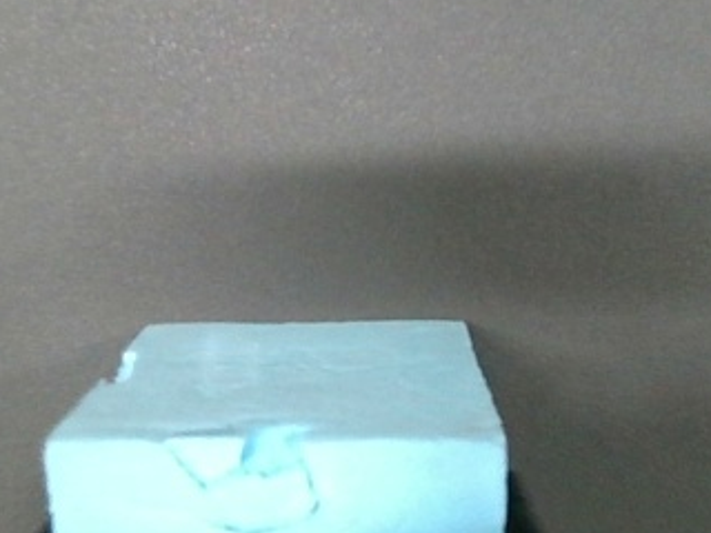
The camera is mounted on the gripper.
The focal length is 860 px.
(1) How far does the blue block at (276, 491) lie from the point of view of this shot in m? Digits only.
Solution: 0.111
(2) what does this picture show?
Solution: a worn, light blue block-like object against a plain brownish-grey surface with some shadows.
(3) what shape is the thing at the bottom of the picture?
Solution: boxy, like a rectangular block
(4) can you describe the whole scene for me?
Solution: a pale blue, boxy object with a torn or dented front edge sits at the bottom of the view, partly cut off by the frame. behind it is a plain grey-brown surface with a soft, dark shadow across it. nothing else is clearly visible.
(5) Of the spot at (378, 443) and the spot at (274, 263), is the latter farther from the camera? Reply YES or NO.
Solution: YES.
